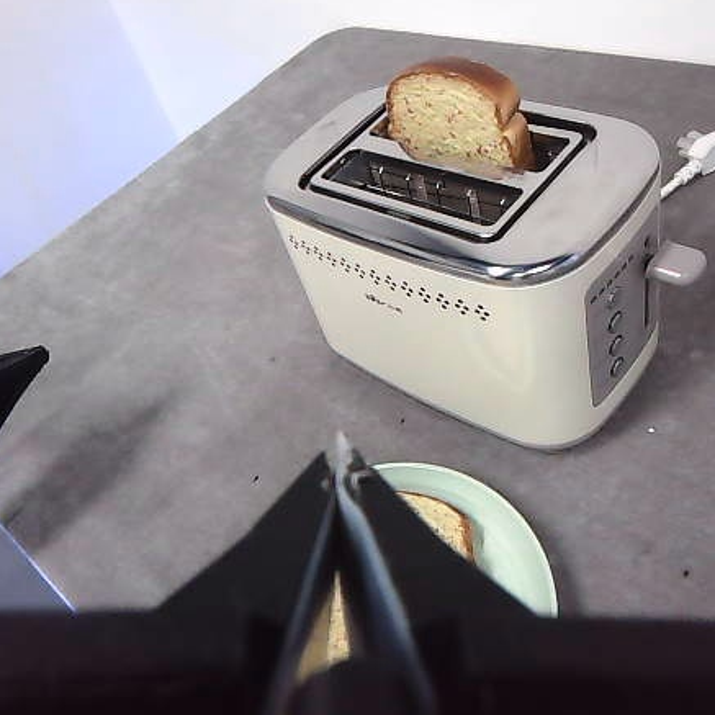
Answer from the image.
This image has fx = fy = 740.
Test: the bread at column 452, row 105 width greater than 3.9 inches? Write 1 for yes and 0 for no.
0

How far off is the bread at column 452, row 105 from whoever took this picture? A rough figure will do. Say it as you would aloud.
eighteen inches

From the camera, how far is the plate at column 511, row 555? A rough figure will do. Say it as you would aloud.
eighteen inches

